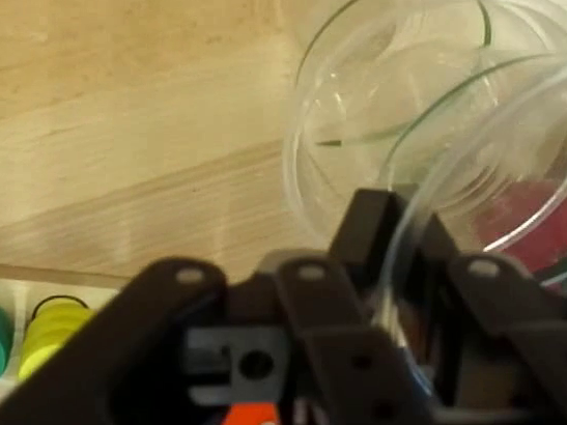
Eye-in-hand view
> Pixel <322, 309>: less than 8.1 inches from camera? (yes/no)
yes
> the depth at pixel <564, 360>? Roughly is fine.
4 inches
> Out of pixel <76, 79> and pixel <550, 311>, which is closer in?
pixel <550, 311>
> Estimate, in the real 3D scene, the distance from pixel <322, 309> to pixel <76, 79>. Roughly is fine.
8 inches
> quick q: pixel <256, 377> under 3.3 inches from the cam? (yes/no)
no
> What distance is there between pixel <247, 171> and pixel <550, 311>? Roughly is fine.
9 inches
